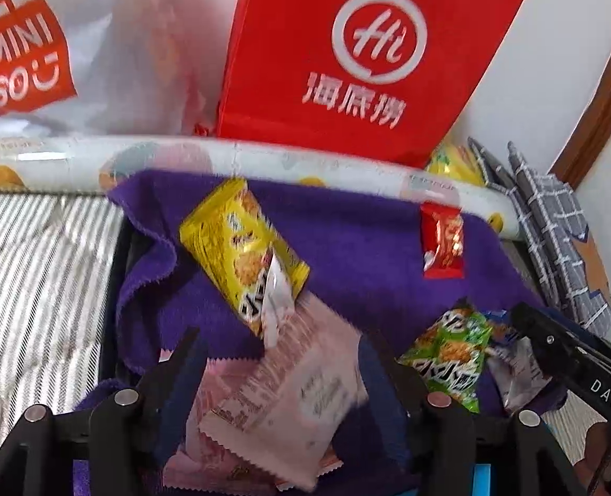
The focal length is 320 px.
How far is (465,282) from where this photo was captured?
28.1 cm

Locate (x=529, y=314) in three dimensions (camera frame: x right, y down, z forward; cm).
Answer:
(14.6, 4.2, 17.1)

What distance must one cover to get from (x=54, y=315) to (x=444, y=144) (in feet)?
1.489

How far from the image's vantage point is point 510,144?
358 mm

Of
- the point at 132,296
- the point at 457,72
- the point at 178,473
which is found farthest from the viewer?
the point at 457,72

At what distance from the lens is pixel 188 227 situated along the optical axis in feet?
0.636

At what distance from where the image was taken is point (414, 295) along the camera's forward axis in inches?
9.74

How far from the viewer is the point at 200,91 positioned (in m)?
0.317

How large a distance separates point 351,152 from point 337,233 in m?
0.094

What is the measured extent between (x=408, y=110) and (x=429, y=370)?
0.228m

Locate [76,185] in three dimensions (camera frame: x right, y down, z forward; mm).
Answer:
(-167, -47, 191)

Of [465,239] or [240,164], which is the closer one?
[240,164]

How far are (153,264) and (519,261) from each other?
428 mm

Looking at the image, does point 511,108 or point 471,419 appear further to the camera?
point 511,108

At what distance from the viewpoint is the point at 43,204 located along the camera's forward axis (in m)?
0.189

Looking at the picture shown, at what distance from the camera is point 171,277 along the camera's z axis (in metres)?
0.181

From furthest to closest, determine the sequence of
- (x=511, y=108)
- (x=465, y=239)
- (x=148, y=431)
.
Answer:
(x=511, y=108) > (x=465, y=239) > (x=148, y=431)

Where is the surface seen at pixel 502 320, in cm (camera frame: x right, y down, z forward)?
(15.9, 5.7, 22.1)

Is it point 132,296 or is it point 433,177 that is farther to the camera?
point 433,177

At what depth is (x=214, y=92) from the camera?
0.327 m

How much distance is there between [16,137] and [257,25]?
0.210 meters

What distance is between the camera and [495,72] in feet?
1.248

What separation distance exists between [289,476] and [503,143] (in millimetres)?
600
